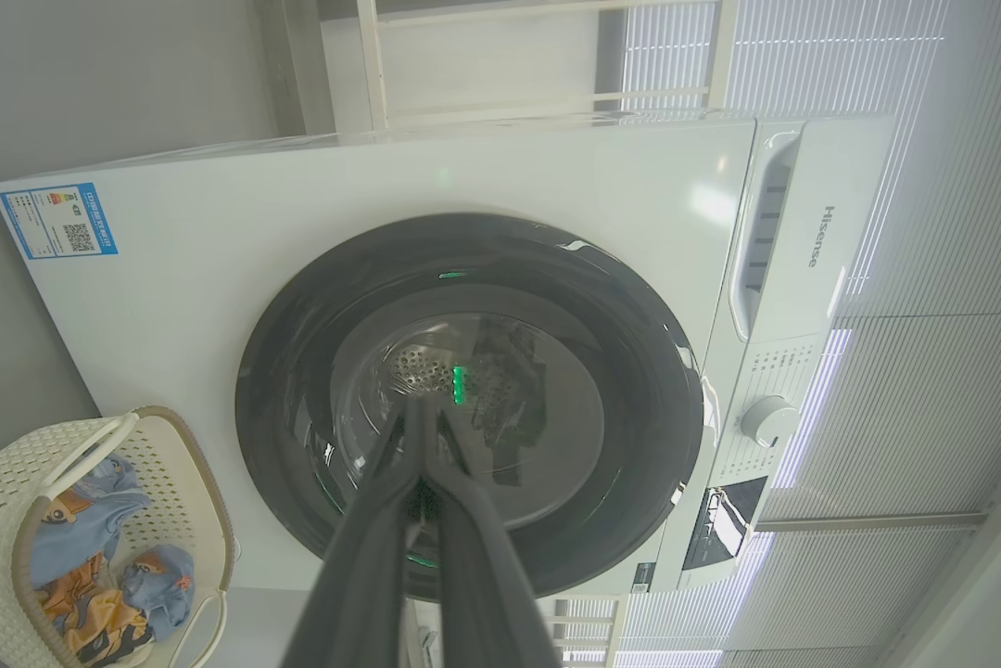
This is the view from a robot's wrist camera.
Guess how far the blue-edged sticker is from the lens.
16.8 inches

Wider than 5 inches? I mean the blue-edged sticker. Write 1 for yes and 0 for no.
0

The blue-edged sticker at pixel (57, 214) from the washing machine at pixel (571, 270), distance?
19.3 inches

